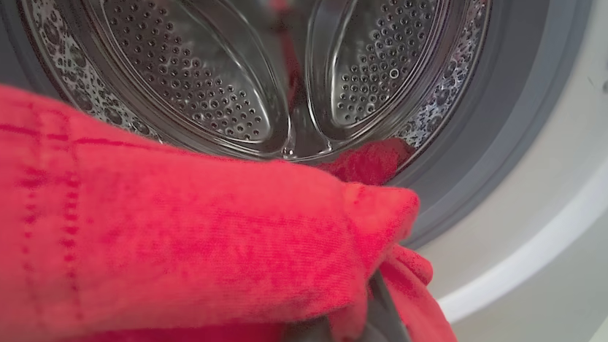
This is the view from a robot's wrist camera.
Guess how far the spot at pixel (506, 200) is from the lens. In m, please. 0.227 m
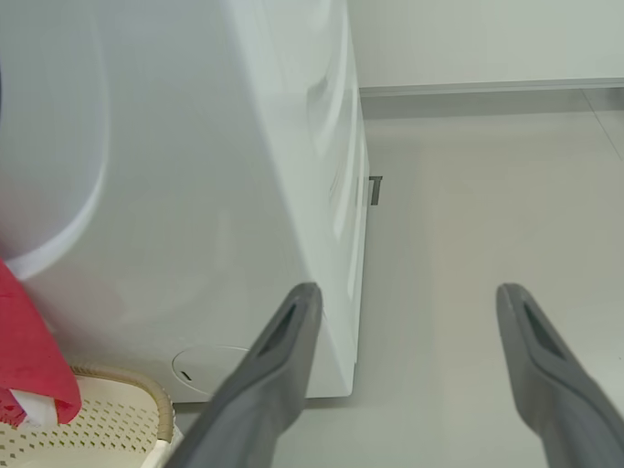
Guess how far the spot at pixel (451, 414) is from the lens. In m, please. 0.446 m
